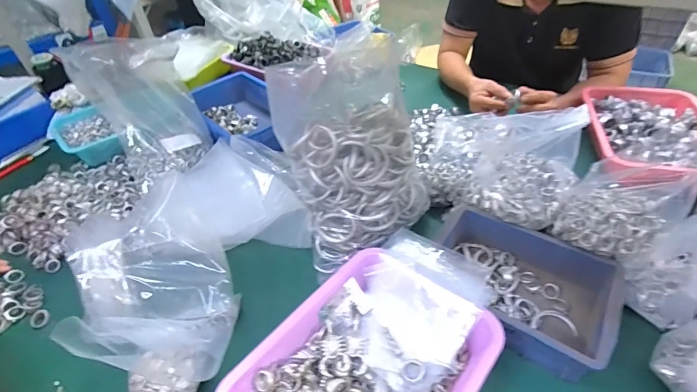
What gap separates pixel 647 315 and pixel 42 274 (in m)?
0.949

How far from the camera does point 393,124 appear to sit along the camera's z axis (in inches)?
21.48

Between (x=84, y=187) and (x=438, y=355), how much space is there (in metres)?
0.756

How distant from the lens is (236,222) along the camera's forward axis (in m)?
0.681

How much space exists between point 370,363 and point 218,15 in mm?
1131

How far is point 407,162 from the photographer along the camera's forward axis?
0.573 meters

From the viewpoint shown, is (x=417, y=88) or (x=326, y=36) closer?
(x=417, y=88)

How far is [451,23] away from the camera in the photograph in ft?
3.316

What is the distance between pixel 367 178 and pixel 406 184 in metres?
0.072

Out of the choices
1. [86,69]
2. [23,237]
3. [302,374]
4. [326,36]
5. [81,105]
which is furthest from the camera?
[326,36]

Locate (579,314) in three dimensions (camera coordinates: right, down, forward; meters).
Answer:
(0.342, 0.176, 0.544)

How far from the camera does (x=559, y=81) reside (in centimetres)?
100.6

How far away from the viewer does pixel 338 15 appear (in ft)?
8.573

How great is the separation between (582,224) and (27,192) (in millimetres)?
998

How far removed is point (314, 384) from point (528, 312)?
317 mm

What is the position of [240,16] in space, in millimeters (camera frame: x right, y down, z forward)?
(-373, -620, 1265)

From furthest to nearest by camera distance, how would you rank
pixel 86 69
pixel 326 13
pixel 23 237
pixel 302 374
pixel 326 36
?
pixel 326 13
pixel 326 36
pixel 86 69
pixel 23 237
pixel 302 374

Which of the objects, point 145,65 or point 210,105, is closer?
point 145,65

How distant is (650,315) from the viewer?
1.654 ft

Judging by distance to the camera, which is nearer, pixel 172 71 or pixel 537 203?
pixel 537 203

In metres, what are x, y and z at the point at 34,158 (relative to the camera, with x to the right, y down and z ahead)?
(-0.781, -0.093, 0.915)

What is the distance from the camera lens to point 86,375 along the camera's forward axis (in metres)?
0.497

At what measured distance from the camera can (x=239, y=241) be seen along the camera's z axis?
0.634 metres
